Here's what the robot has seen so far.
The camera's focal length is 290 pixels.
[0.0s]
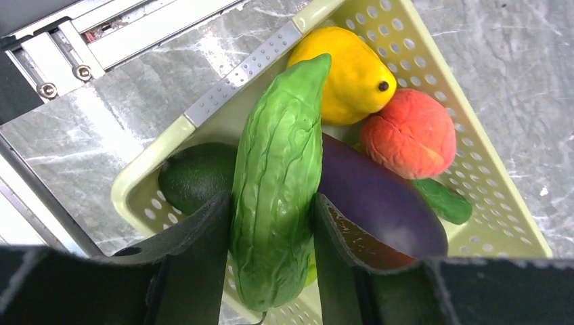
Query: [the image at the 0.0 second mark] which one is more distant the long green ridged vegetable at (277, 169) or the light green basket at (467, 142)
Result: light green basket
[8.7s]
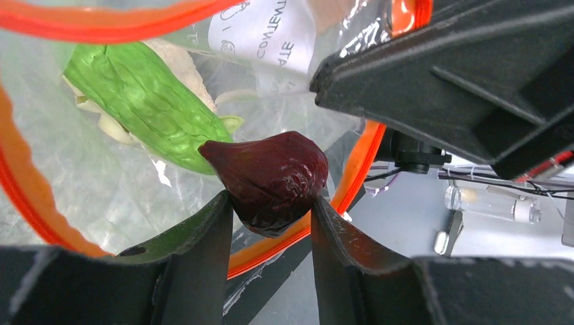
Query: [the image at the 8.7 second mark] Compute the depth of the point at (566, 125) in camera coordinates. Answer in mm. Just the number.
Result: 99
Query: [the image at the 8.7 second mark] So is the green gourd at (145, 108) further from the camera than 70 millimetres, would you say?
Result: yes
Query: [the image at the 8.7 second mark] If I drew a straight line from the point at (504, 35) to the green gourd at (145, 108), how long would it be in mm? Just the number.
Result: 159
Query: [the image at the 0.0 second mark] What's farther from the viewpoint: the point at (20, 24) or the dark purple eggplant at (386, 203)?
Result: point at (20, 24)
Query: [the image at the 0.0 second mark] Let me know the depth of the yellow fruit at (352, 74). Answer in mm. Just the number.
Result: 179
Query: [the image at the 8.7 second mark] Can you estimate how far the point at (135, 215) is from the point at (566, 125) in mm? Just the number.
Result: 334
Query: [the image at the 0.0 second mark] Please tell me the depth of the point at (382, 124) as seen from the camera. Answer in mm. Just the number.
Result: 202
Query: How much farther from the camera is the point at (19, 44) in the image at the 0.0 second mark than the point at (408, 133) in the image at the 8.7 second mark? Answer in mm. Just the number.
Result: 110
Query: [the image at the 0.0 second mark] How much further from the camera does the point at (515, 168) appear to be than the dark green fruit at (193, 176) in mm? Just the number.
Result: 132
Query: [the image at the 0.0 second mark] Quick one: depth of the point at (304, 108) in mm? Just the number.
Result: 134
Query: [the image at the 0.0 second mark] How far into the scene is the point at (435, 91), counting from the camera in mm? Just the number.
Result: 203
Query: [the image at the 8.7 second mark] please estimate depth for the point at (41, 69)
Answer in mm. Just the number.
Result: 246
